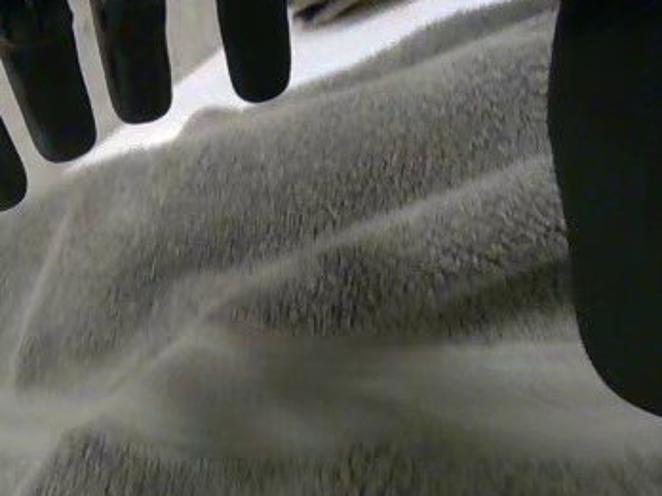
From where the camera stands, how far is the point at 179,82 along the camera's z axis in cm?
88.8

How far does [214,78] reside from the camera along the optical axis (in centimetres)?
78.3

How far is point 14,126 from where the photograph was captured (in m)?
0.756

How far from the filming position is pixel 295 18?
0.717 meters
